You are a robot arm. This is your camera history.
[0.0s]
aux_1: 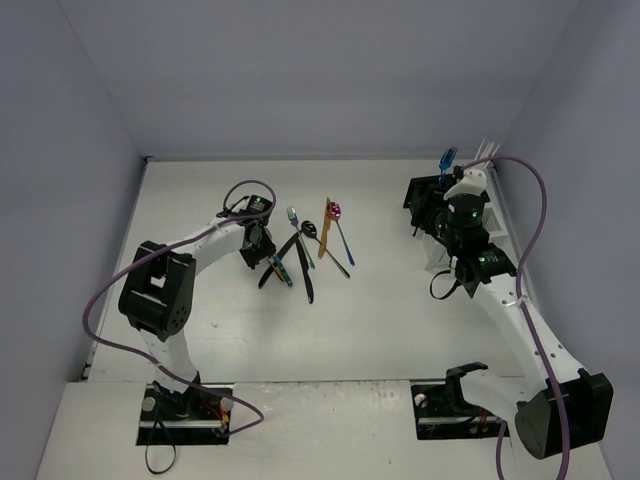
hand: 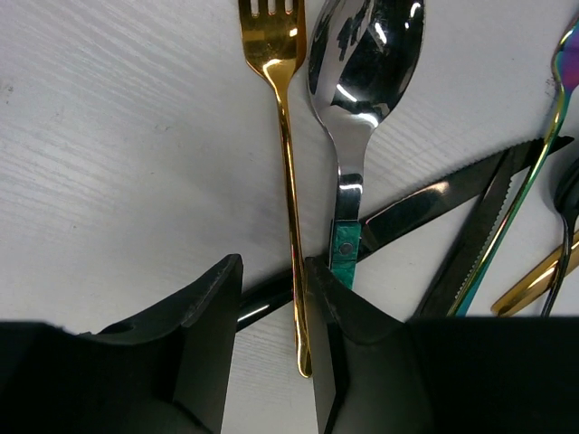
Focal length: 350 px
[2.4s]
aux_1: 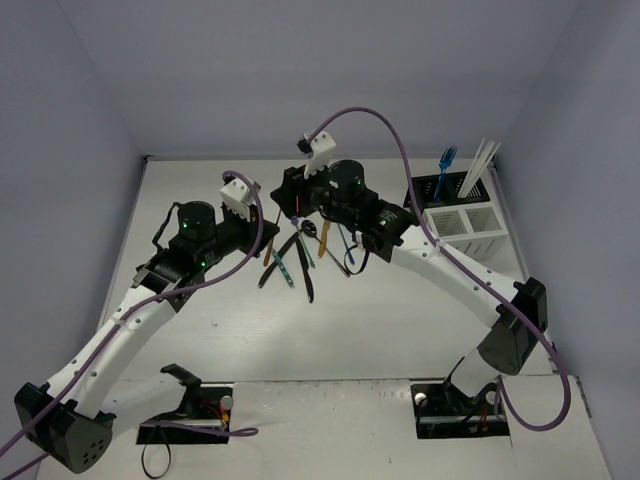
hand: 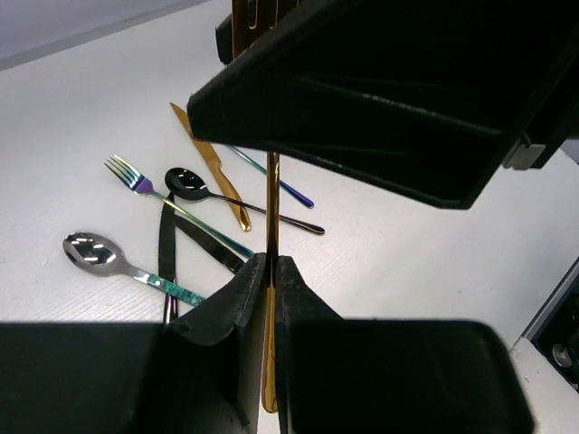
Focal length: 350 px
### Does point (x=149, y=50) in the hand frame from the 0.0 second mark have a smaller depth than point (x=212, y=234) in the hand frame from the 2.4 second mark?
Yes

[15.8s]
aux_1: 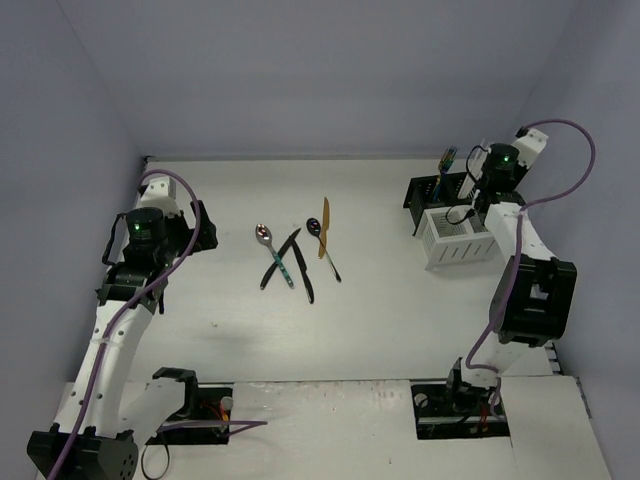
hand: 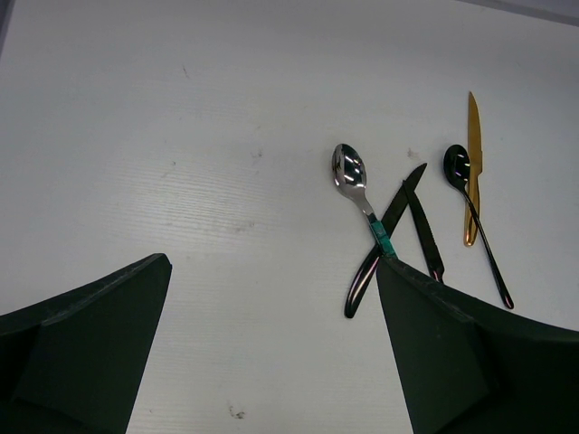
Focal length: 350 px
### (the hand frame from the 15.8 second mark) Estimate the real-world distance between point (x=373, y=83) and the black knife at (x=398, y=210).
Approximately 0.171 metres

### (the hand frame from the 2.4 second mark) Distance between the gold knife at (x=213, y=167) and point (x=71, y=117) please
Approximately 0.193 metres

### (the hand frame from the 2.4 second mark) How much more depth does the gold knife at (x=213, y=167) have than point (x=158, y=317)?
Approximately 0.084 metres

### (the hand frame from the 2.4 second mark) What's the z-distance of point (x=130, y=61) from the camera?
Approximately 0.505 metres

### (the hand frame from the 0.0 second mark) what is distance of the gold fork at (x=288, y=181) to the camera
Approximately 0.149 metres

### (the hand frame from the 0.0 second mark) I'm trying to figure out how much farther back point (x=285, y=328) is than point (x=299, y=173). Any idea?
Approximately 0.039 metres

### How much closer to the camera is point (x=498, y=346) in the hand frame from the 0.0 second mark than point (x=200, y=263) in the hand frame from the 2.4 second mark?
0.380 metres

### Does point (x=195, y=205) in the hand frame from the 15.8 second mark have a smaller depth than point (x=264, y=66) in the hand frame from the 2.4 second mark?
No

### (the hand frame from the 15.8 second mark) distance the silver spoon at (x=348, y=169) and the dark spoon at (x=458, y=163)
Approximately 0.144 metres

